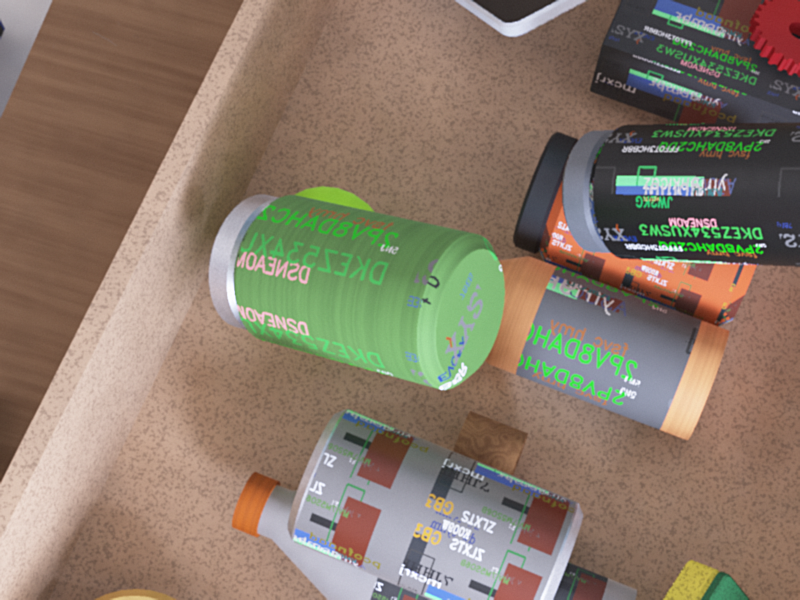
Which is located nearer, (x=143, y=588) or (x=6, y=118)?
(x=143, y=588)

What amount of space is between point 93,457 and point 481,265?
0.227 meters

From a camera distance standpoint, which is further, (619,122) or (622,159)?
(619,122)

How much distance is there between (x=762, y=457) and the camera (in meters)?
0.841

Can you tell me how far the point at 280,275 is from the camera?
0.733 m

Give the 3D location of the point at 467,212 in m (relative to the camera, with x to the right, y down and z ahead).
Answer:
(0.038, -0.049, 0.891)

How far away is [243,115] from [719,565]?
338 mm

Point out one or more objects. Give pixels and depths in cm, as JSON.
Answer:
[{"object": "cylinder", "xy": [491, 442], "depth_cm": 81.5}]

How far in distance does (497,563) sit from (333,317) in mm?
131

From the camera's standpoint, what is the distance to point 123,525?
832 mm

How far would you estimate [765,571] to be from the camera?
0.821 m

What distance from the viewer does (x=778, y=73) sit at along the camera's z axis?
0.860 meters

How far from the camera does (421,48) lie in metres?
0.926

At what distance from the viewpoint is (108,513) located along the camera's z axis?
83.4cm

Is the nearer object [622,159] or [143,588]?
[622,159]

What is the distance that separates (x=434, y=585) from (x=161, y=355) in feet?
0.737

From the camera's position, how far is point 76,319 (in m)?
0.874

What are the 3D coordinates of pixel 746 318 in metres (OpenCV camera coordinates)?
(0.188, 0.010, 0.868)
